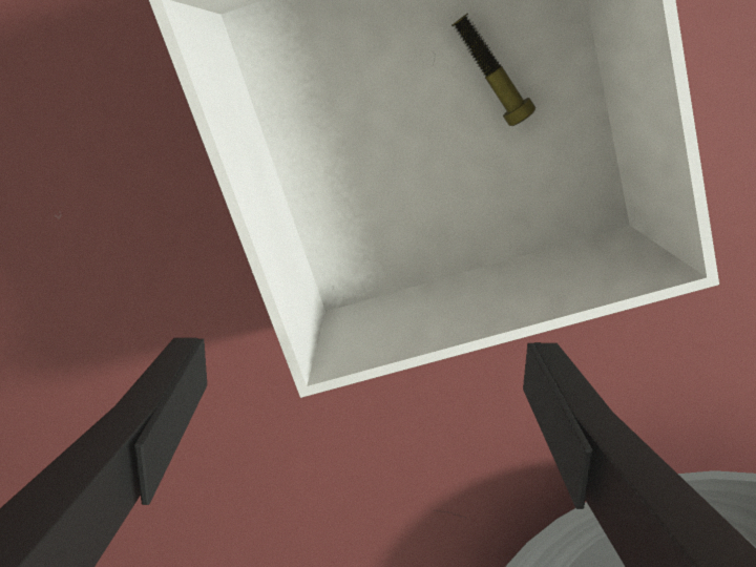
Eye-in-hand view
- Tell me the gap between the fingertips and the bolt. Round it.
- 10 cm
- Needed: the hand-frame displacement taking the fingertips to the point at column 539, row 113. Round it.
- 5 cm right, 4 cm up, 9 cm forward
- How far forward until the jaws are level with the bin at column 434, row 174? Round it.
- 9 cm
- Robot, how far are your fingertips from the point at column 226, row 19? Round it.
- 12 cm
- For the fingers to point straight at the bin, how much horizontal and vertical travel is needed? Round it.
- 2 cm right, 2 cm up
